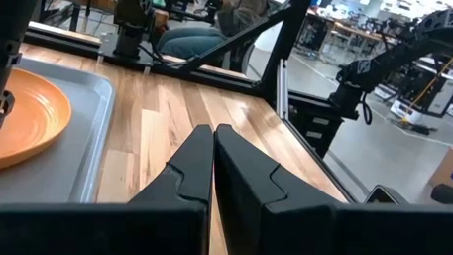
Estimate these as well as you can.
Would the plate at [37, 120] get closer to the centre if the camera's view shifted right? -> no
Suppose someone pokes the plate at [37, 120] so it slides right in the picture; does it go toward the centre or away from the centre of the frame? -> toward the centre
